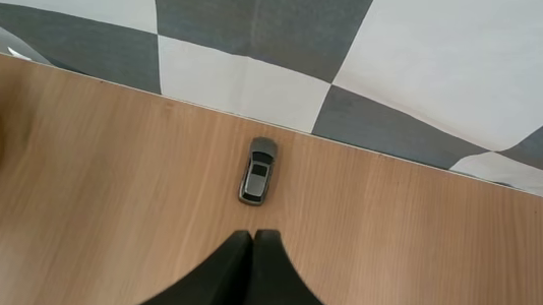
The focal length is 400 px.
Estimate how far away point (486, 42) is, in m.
0.250
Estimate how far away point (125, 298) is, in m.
0.342
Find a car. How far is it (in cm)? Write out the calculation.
Position in the image: (262, 150)
Edges: (250, 203), (266, 138)
Size in the image = √((266 − 250)² + (203 − 138)²) = 67 px
Physical size ≈ 6.6 cm
Depth = focal length × physical size / size in the image = 400 × 6.6 / 67 = 39.4 cm
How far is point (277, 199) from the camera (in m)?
0.389
